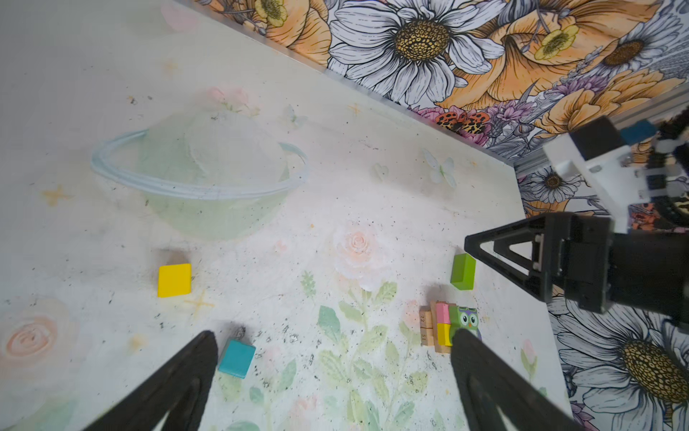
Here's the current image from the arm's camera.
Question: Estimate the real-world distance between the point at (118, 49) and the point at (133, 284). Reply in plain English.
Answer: Best guess: 12.0 inches.

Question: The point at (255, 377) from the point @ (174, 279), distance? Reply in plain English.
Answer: roughly 5.7 inches

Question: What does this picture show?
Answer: It shows a floral-printed table with a clear bowl and small colored blocks, with a black robot gripper reaching in from the right.

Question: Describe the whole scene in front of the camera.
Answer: A pale table surface printed with faded flowers and leaves holds a clear bowl and several small colored blocks, with a small group of blocks on the right that includes one with an owl-like face. Another robot arm with a black gripper reaches in from the right, and the dark fingers of the camera's own gripper show at the bottom. Beyond the table is a surface with a bold pattern of large flowers.

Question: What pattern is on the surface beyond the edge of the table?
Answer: It has a bold pattern of large white and orange flowers with dark outlines.

